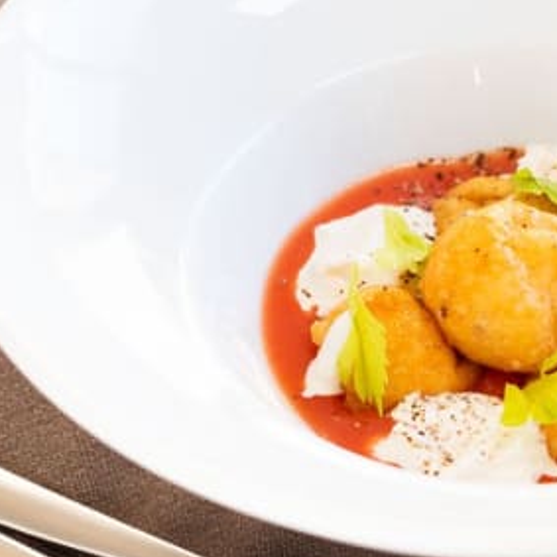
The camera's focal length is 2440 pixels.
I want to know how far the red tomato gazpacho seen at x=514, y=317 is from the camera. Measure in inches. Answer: Looks like 21.1 in.
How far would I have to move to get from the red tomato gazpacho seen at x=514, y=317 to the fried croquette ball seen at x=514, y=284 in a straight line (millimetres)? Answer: I get 7 mm.
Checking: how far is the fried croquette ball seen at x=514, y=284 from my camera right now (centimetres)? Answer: Close to 53.6 cm.
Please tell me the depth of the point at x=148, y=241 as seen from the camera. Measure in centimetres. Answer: 54.4 cm.
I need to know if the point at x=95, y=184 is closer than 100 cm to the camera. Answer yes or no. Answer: Yes
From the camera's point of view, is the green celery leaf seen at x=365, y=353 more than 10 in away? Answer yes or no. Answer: Yes
